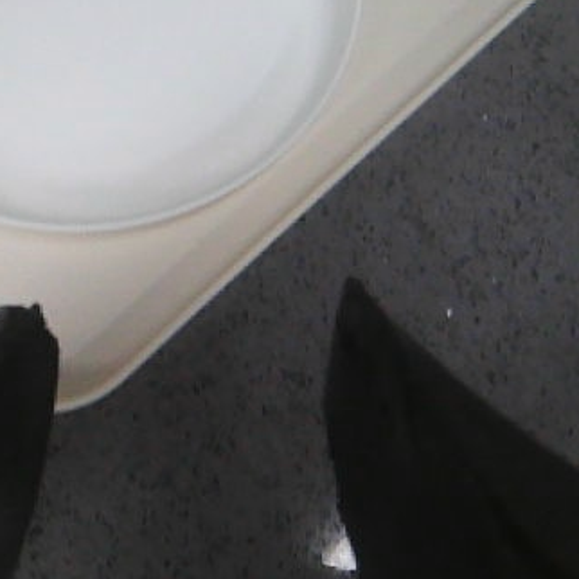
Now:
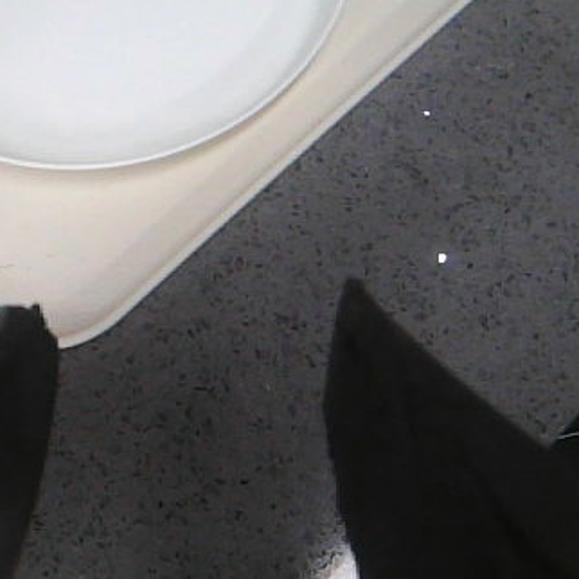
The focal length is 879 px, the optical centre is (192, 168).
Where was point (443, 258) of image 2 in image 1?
[450, 312]
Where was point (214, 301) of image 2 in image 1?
[219, 359]
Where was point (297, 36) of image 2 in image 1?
[301, 86]
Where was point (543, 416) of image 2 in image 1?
hidden
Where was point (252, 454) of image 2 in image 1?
[259, 518]
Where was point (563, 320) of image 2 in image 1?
[572, 380]
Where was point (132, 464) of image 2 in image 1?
[137, 530]
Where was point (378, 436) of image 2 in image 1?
on the gripper
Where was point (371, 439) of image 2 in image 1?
on the gripper
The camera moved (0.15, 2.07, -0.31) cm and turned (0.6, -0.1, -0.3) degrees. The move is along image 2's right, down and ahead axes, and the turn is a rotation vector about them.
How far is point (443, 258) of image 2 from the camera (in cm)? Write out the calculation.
Same point in image 1: (450, 312)
Lens distortion: small
With the camera's turn undone = (450, 312) rotated by (-0.6, 0.1, 0.3) degrees = (451, 323)
Shift in y = 323 - 258 = 65 px
Pixels from centre = 323 - 168 = 155 px
Depth = (focal length * move down - pixels from centre * move ahead) / shift = (879 * 2.07 - 155 * (-0.31)) / 65 = (1819.53 - (-48.05)) / 65 = 1867.58 / 65 = 28.7 cm
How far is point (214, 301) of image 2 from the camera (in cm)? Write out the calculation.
Same point in image 1: (219, 359)
Lens distortion: small
With the camera's turn undone = (219, 359) rotated by (-0.6, 0.1, 0.3) degrees = (220, 369)
Shift in y = 369 - 301 = 68 px
Pixels from centre = 369 - 168 = 201 px
Depth = (focal length * move down - pixels from centre * move ahead) / shift = (879 * 2.07 - 201 * (-0.31)) / 68 = (1819.53 - (-62.31)) / 68 = 1881.84 / 68 = 27.7 cm
